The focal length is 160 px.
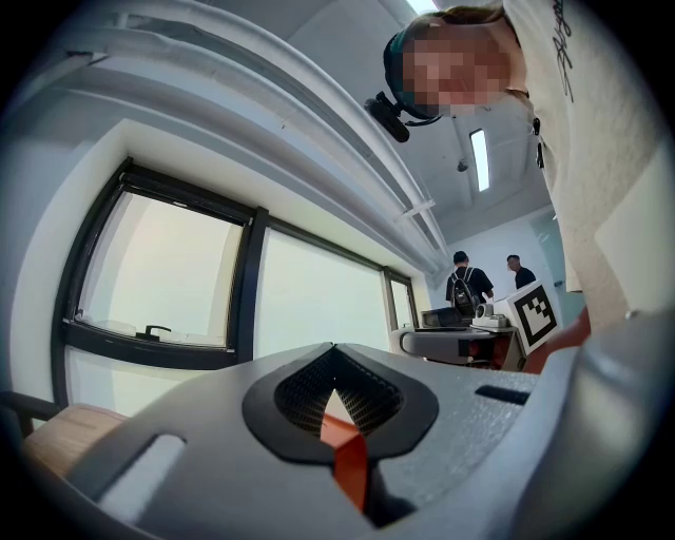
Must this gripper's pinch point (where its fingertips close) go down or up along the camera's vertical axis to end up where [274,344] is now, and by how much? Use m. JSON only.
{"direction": "down", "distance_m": 0.399}

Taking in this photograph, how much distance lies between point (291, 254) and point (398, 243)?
1.432 m

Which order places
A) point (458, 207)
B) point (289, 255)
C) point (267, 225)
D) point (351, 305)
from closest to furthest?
point (267, 225) < point (289, 255) < point (351, 305) < point (458, 207)

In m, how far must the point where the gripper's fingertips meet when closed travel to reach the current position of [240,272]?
0.836

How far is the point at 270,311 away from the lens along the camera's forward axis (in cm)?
90.4

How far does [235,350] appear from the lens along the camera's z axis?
0.634 meters

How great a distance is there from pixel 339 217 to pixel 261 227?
0.540 meters

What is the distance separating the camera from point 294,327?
987mm

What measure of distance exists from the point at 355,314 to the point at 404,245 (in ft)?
4.046

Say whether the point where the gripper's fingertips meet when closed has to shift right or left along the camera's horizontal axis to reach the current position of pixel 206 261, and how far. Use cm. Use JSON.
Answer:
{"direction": "left", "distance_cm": 70.6}

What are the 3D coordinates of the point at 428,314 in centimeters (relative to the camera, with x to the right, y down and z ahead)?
(73.3, 37.7, 115.4)

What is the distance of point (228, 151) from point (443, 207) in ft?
12.743

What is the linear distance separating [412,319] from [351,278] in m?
1.549

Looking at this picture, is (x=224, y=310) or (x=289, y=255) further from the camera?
(x=289, y=255)

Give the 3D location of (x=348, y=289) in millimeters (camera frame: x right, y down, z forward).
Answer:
(104, 204, 1501)

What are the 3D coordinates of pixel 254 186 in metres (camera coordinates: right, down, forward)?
(-0.460, -0.456, 0.769)

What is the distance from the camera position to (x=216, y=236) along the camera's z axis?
76.8 cm

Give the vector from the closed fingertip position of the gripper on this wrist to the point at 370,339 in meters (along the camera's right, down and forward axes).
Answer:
(0.326, 0.664, 1.401)

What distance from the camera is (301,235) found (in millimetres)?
1195

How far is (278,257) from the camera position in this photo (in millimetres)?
1054

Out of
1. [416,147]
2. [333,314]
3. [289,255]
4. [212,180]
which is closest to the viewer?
[212,180]

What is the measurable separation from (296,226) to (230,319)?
791 millimetres

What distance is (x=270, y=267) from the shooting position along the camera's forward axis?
98.8 centimetres

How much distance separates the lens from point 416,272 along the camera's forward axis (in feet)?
8.075

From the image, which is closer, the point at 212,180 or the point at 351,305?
the point at 212,180

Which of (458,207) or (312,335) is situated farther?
(458,207)

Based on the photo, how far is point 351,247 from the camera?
1554mm
